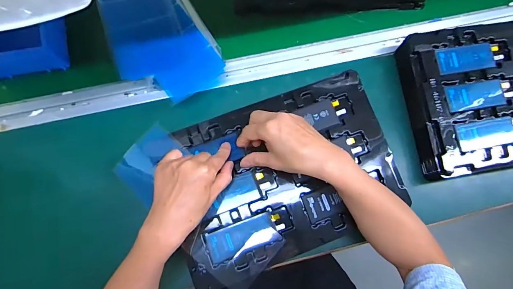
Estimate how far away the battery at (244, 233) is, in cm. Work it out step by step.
Endpoints: (207, 249), (272, 224)
Actual size ≈ 9.9 cm
Size in pixels = √((272 − 207)² + (249 − 224)²) = 70 px
Focal length ≈ 290 px
Distance from the camera = focal length × actual size / size in pixels = 290 × 9.9 / 70 = 41.0 cm
